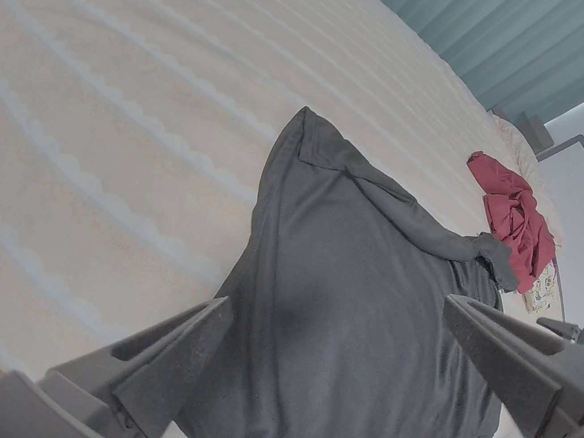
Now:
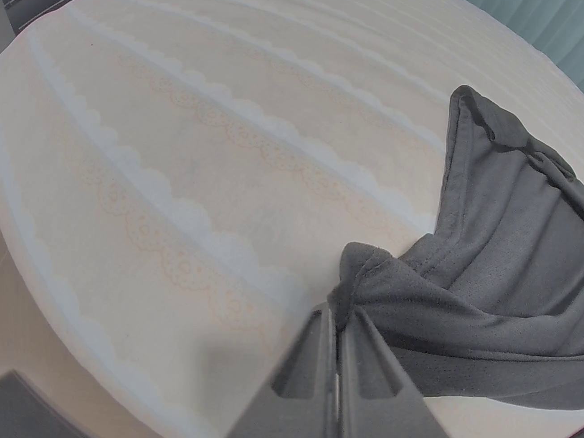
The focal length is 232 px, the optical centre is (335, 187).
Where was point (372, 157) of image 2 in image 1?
[159, 207]
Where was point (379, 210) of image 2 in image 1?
[156, 256]
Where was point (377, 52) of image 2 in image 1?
[211, 81]
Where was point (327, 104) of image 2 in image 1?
[133, 154]
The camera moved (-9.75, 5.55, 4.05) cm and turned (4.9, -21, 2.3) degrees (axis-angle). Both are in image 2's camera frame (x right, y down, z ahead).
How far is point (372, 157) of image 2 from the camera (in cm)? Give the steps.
Same point in image 1: (159, 207)
Lens distortion: too large to triangulate
Depth by eye ≈ 15.3 cm
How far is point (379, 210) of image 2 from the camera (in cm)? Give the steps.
Same point in image 1: (156, 256)
Lens distortion: too large to triangulate
Depth by eye ≈ 13.4 cm
